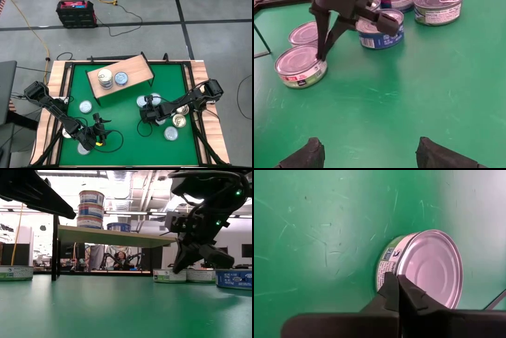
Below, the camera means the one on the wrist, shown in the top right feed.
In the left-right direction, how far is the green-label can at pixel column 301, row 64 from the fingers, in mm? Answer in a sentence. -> The lateral shift required before the jaws line up with the green-label can at pixel column 301, row 64 is 91 mm left.
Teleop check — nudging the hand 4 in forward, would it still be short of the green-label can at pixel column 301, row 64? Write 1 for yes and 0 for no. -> 1
